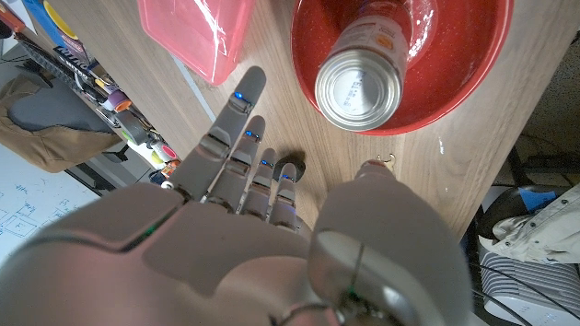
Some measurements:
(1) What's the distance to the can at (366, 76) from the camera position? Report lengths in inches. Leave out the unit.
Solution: 5.7
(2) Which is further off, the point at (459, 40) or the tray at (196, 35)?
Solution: tray at (196, 35)
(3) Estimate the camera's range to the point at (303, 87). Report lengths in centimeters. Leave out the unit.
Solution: 23.0
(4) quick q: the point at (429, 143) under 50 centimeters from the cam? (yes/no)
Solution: Yes.
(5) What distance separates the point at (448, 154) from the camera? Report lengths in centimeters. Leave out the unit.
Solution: 27.4
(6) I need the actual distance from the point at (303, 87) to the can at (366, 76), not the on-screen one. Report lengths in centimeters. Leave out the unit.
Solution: 9.6
